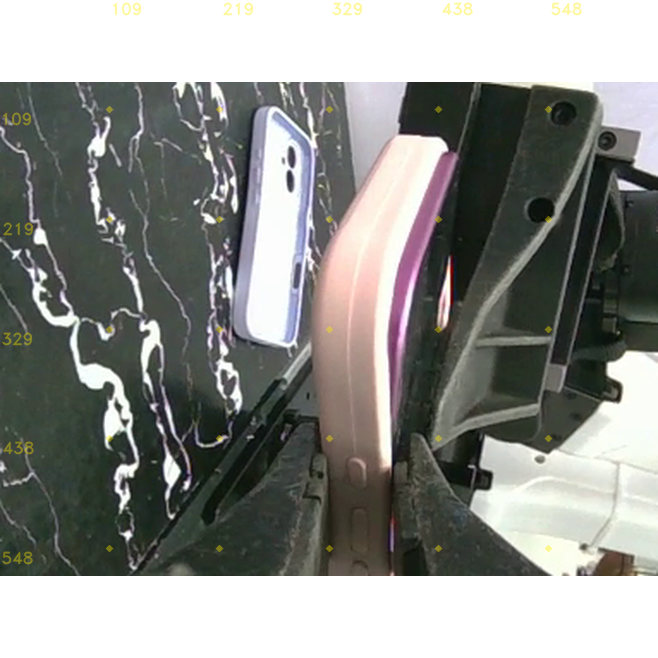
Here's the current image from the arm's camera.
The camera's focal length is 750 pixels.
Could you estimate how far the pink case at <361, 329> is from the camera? 11.0 cm.
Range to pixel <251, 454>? 49.2 cm.
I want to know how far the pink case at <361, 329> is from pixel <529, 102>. 14.3 cm.
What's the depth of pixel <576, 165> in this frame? 21.3 cm.
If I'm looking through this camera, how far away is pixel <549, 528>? 44.9 cm.
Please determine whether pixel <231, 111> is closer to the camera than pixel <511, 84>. No.
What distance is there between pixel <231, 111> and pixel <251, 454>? 21.6 cm.
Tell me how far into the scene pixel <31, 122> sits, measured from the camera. 30.4 cm.
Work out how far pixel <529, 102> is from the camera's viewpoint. 22.3 cm.
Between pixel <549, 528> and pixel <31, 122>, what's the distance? 35.8 cm.
